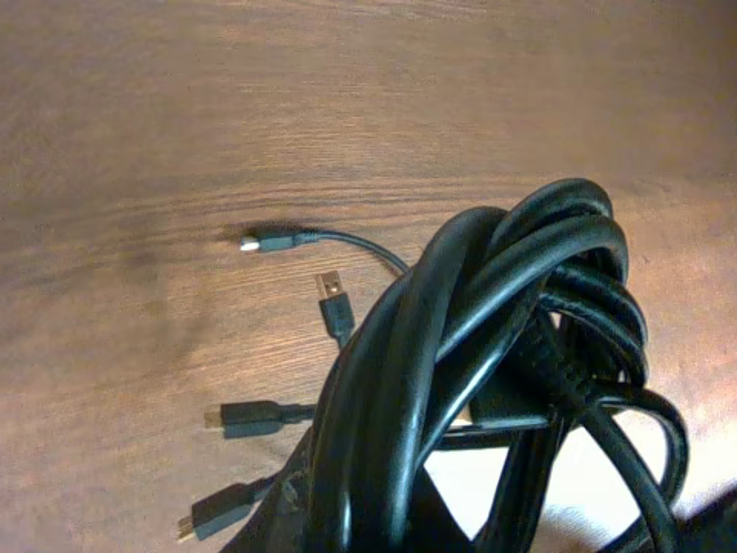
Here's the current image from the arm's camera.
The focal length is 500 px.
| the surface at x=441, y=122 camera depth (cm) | 40.3 |
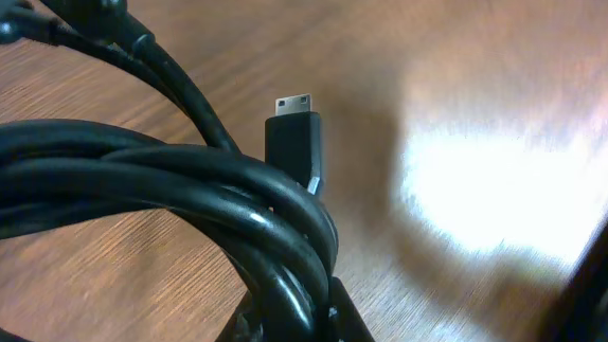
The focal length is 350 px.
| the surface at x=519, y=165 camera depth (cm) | 30.6 |
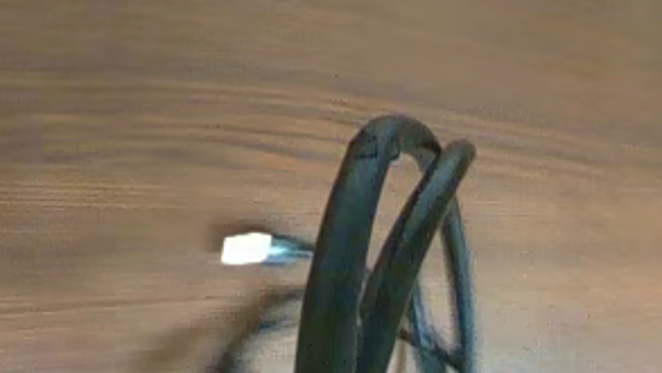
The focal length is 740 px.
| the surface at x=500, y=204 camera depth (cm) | 49.7 |
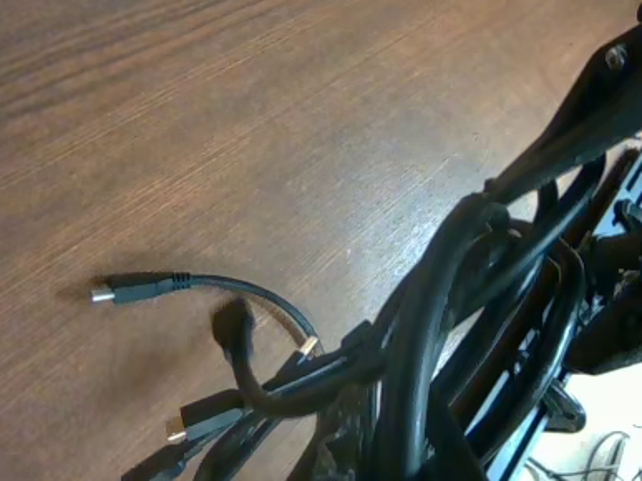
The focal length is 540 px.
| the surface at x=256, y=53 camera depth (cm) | 38.9 |
